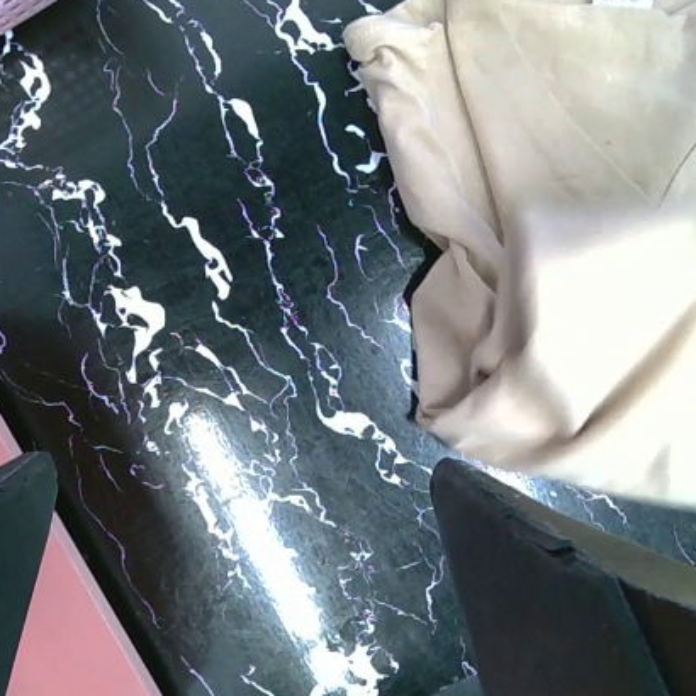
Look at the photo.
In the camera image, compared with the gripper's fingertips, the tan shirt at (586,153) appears higher.
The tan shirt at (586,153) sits 29.2 centimetres from the gripper's fingertips.
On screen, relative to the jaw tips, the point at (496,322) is higher.
